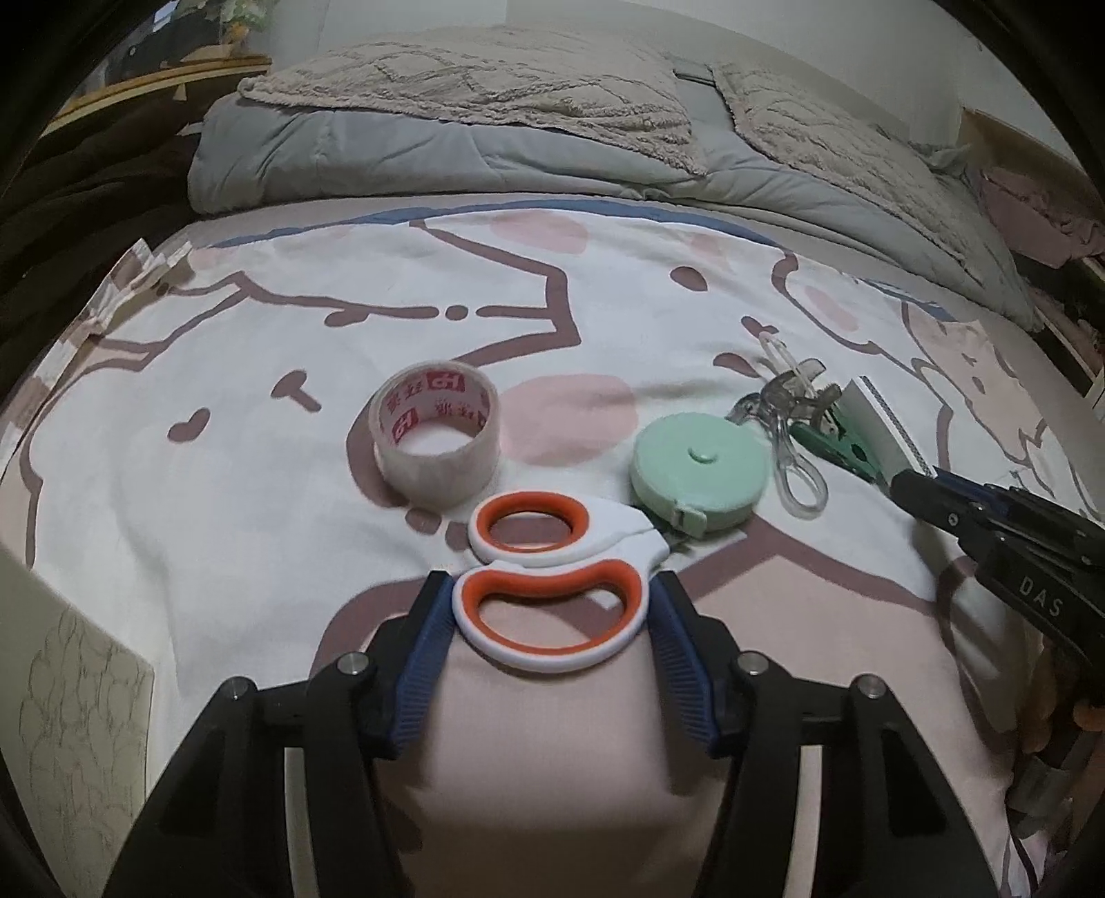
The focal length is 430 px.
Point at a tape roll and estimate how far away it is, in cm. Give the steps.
Pixel: (427, 391)
Opposite edges: (371, 436), (498, 436)
Span in the image = 498 - 371 = 127 px
Real span ≈ 4.1 cm
Depth = focal length * real span / span in the image = 430 * 4.1 / 127 = 13.9 cm
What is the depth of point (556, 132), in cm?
42.6
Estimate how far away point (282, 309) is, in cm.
20.7
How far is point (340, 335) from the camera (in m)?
0.191
